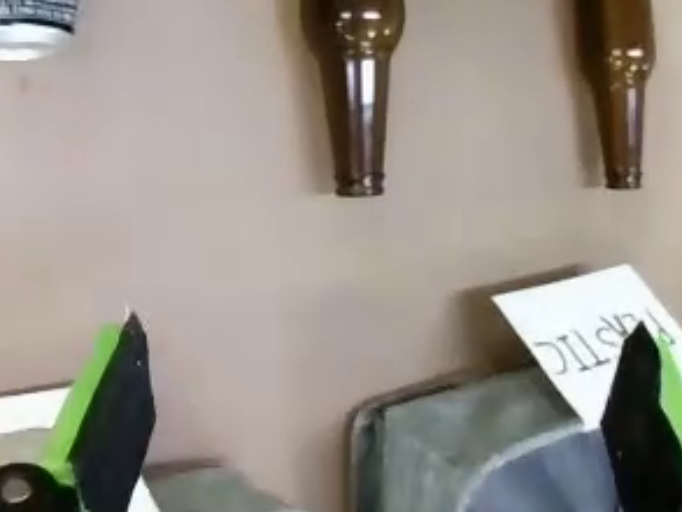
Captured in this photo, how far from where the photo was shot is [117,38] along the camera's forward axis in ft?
1.111

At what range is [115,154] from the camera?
0.340 metres

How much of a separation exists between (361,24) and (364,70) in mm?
21

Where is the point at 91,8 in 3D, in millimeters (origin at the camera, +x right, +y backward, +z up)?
(-105, -332, 103)

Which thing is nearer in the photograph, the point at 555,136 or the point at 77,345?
the point at 77,345

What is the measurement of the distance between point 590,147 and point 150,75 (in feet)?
0.977

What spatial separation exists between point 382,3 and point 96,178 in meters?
0.148

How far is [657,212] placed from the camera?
562 mm

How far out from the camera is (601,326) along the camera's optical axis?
1.400 ft

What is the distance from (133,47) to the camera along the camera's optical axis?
1.125 ft

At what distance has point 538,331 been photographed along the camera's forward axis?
412 millimetres

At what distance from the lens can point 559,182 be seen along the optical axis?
1.637 ft

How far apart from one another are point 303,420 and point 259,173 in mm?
120

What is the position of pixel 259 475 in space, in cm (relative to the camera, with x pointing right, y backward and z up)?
(-3.8, -38.6, -10.4)

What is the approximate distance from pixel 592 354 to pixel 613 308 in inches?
1.60

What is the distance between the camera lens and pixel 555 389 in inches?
16.27

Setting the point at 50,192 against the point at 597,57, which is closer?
the point at 50,192

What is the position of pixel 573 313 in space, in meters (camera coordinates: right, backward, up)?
(0.121, -0.427, -0.031)

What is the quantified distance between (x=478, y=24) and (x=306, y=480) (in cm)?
26.3

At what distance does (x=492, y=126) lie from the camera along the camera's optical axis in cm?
46.3

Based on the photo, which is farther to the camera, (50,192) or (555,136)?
(555,136)
